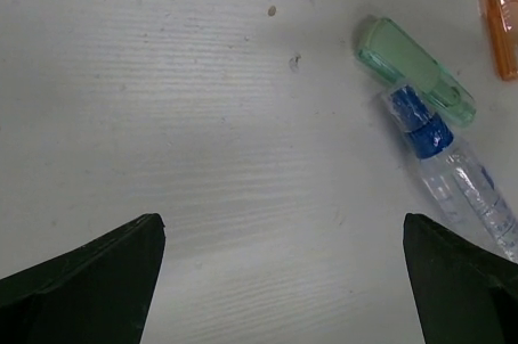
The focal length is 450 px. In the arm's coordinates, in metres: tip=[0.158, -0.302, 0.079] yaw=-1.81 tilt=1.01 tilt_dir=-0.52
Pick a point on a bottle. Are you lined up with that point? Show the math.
Bottle: pixel (478, 213)
Going straight down, the gripper lands at: (224, 217)
Error right in the picture ≈ 0.134 m
Error up in the picture ≈ 0.001 m
Picture right, in the arm's axes = (cos(yaw), sin(yaw)) = (cos(-1.81), sin(-1.81)) = (-0.237, -0.972)
Picture up, in the arm's axes = (-sin(yaw), cos(yaw)) = (0.972, -0.237)
Move = error right × picture right + error up × picture up = 0.134 × (-0.237, -0.972) + 0.001 × (0.972, -0.237) = (-0.031, -0.130) m
Target = tip + move = (0.158, -0.302) + (-0.031, -0.130) = (0.127, -0.432) m
Length of the move = √((-0.031)² + (-0.130)²) = 0.134 m
Lined up (within 0.02 m)? 0.134 ≥ 0.02, so no
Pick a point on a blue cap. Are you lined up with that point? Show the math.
Blue cap: pixel (429, 137)
Going straight down, the gripper lands at: (224, 217)
Error right in the picture ≈ 0.104 m
Error up in the picture ≈ 0.041 m
Picture right, in the arm's axes = (cos(yaw), sin(yaw)) = (cos(-1.81), sin(-1.81)) = (-0.237, -0.972)
Picture up, in the arm's axes = (-sin(yaw), cos(yaw)) = (0.972, -0.237)
Move = error right × picture right + error up × picture up = 0.104 × (-0.237, -0.972) + 0.041 × (0.972, -0.237) = (0.015, -0.111) m
Target = tip + move = (0.158, -0.302) + (0.015, -0.111) = (0.173, -0.413) m
Length of the move = √(0.015² + (-0.111)²) = 0.112 m
Lined up (within 0.02 m)? 0.112 ≥ 0.02, so no
